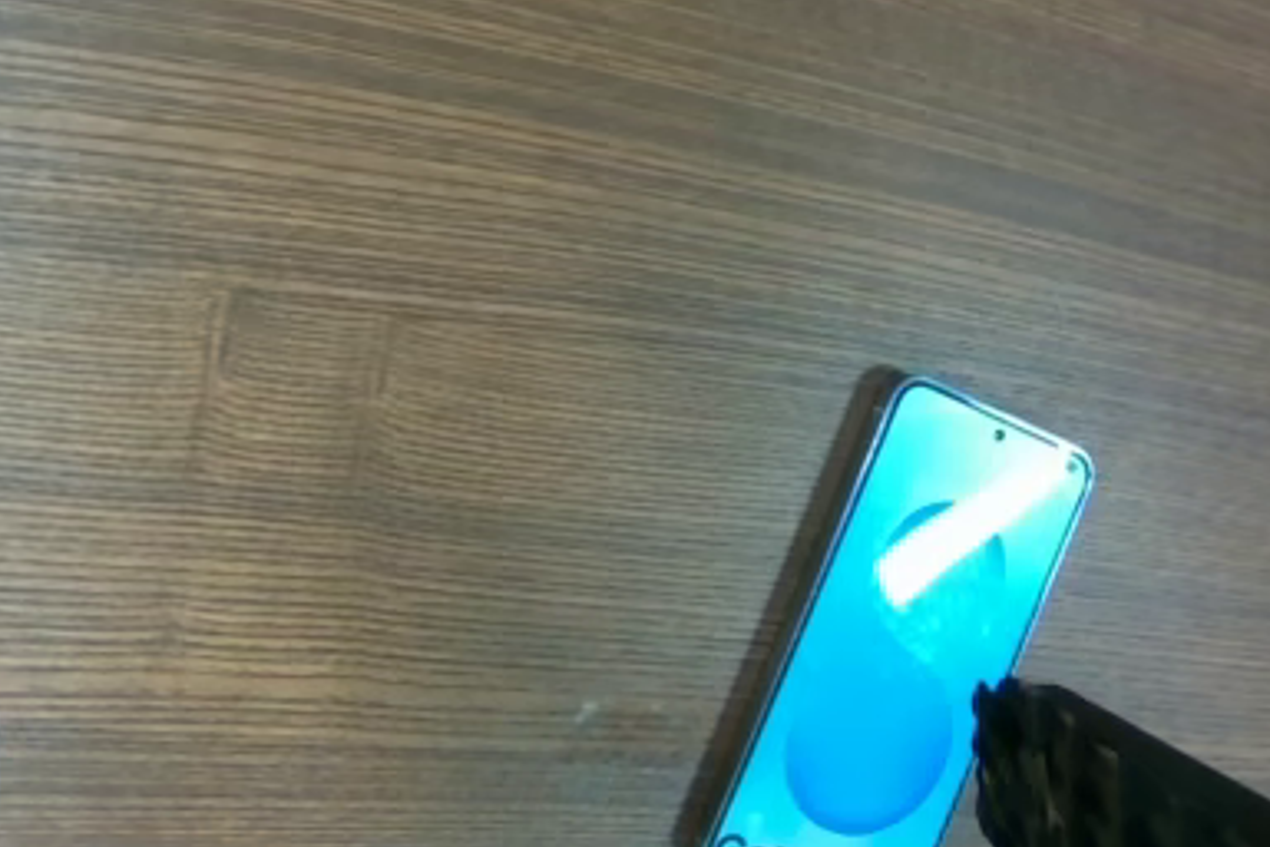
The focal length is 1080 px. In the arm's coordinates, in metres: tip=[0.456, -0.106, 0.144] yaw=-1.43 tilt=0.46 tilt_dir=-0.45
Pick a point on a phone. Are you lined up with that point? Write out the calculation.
Phone: at (970, 491)
Where the gripper would land: (313, 445)
Offset right in the image ≈ 0.173 m
Offset up in the image ≈ -0.016 m
Image right, in the arm's axes = (cos(yaw), sin(yaw)) = (cos(-1.43), sin(-1.43)) = (0.140, -0.990)
Image up, in the arm's axes = (-sin(yaw), cos(yaw)) = (0.990, 0.140)
Move = offset right * image right + offset up * image up = 0.173 * (0.140, -0.990) + (-0.016) * (0.990, 0.140) = (0.008, -0.174) m
New position = tip + move = (0.456, -0.106) + (0.008, -0.174) = (0.464, -0.280) m
Distance to move = sqrt(0.008^2 + (-0.174)^2) = 0.174 m
Lined up (within 0.02 m)? 0.174 >= 0.02, so no
